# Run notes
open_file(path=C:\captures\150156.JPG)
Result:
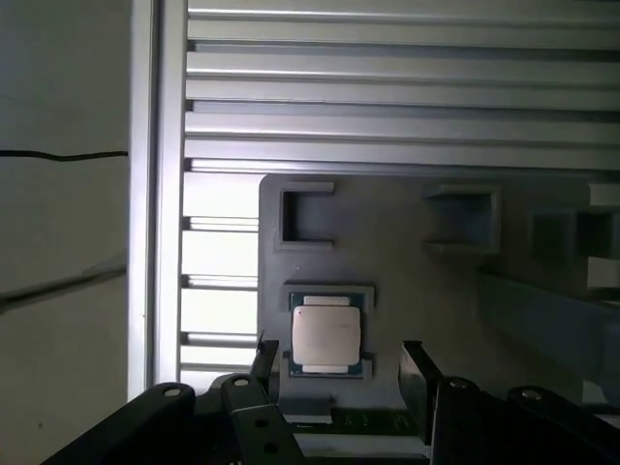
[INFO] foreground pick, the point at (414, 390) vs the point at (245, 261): point at (414, 390)
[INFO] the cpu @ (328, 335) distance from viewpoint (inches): 9.4
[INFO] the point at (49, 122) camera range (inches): 43.4
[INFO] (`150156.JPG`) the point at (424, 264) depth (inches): 9.9
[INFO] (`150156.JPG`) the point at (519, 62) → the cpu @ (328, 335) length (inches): 8.6
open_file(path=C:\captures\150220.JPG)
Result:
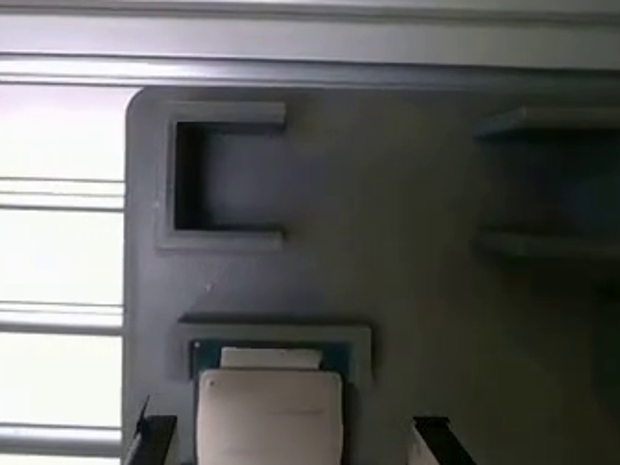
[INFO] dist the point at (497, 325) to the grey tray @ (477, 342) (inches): 0.3
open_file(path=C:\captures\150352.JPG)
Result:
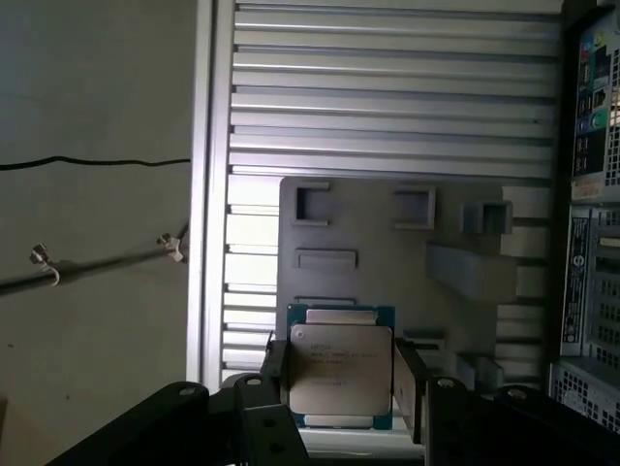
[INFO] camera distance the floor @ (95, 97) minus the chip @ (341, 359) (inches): 42.1
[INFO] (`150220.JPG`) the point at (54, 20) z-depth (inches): 8.8
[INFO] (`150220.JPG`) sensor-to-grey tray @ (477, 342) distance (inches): 9.1
